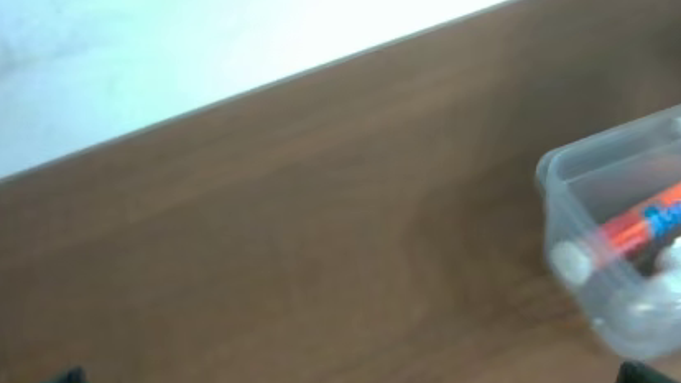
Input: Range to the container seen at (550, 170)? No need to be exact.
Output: 0.36 meters
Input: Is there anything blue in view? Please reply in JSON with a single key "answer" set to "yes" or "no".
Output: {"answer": "yes"}
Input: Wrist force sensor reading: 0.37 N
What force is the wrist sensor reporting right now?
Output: 0.37 N
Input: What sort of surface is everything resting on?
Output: A brown, wood-like surface
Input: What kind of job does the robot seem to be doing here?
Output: Possibly picking or placing small items
